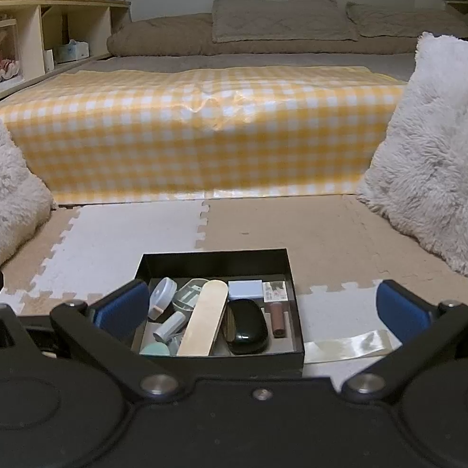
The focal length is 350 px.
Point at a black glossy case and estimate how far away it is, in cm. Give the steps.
Position in the image: (244, 325)
Edges: (221, 327), (267, 325)
Apparent span = sqrt((267 - 221)**2 + (327 - 325)**2) = 46 px
Physical span ~ 5.4 cm
Distance = focal length * physical span / apparent span = 350 * 5.4 / 46 = 41.1 cm
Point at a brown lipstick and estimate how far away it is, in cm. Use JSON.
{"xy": [279, 321], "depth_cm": 40.8}
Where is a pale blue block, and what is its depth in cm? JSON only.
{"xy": [244, 288], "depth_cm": 45.6}
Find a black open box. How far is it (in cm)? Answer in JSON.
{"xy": [213, 259], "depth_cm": 46.3}
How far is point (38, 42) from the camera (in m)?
0.90
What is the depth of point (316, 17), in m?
1.65
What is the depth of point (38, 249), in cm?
56.3
